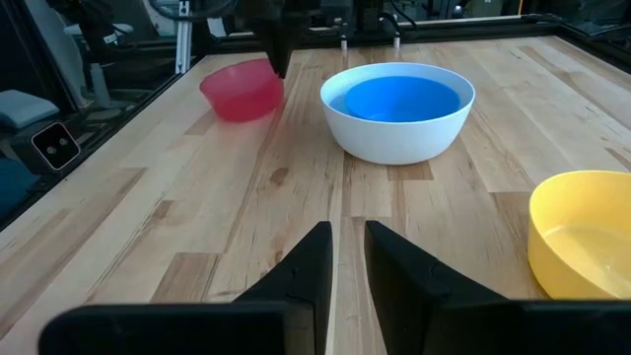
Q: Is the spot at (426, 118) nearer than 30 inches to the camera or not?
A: Yes.
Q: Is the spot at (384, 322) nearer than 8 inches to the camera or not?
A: Yes.
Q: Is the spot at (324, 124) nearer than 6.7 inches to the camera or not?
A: No.
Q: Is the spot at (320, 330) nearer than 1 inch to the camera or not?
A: No.
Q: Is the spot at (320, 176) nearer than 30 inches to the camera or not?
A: Yes.
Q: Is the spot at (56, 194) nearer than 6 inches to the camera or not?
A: No.
